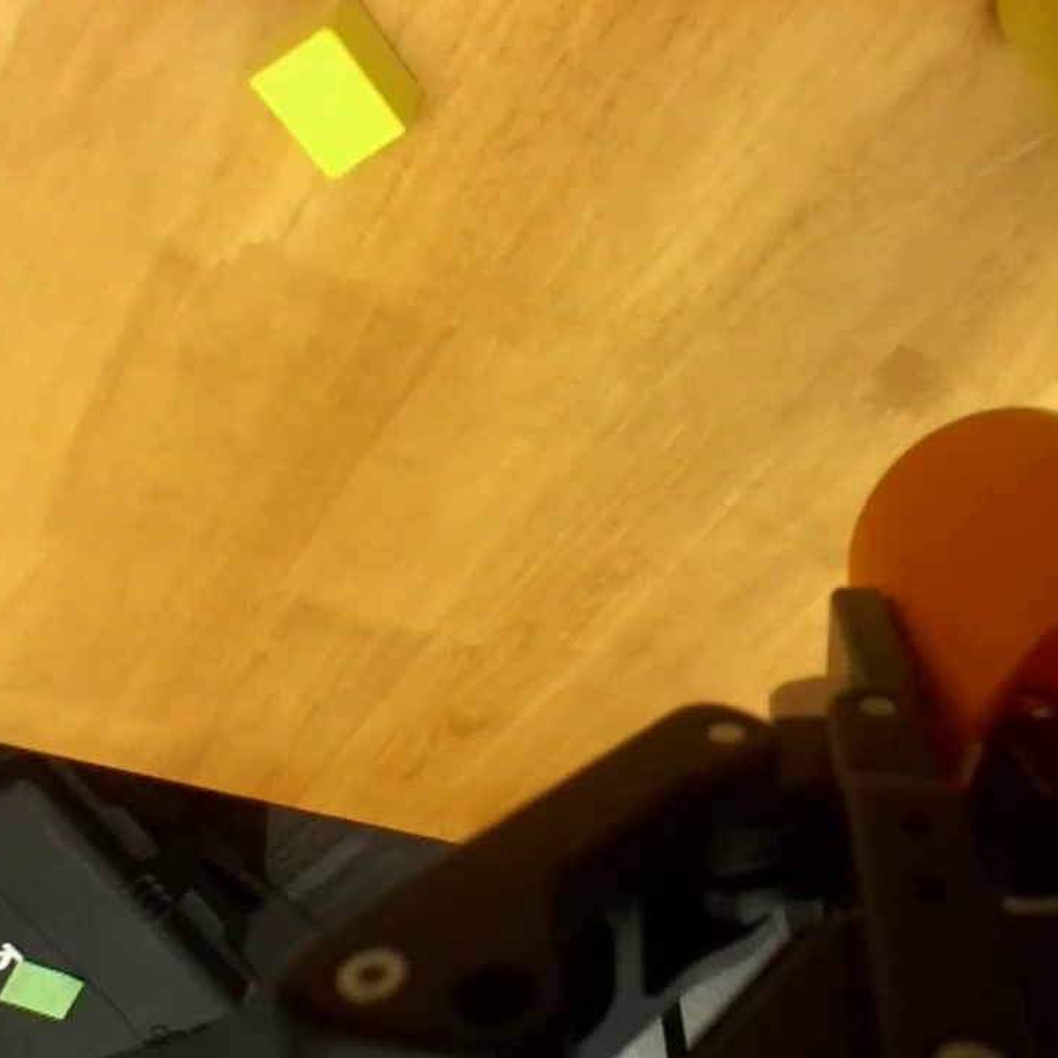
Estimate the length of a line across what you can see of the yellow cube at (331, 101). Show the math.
Physical span ≈ 3.9 cm
Edge pixels: (292, 133), (394, 53)
Span in pixels = √((394 - 292)² + (133 - 53)²) = 130 px
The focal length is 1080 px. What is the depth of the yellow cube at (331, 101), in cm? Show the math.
Distance from the camera = focal length × physical span / span in pixels = 1080 × 3.9 / 130 = 32.4 cm
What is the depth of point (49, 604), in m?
0.44
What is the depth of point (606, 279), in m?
0.39
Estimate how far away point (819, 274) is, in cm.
40.9
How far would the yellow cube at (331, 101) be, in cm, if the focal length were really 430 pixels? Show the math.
Distance from the camera = focal length × physical span / span in pixels = 430 × 3.9 / 130 = 12.9 cm
